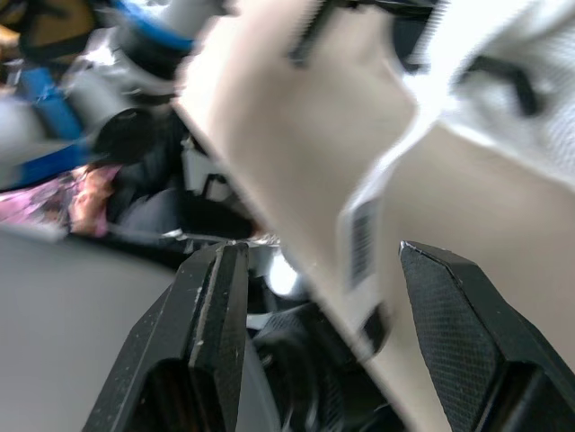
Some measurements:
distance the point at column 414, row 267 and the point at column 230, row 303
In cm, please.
approx. 5.2cm

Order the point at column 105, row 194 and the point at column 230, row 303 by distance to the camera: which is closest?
the point at column 230, row 303

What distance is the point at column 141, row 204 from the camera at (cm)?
approx. 100.2cm

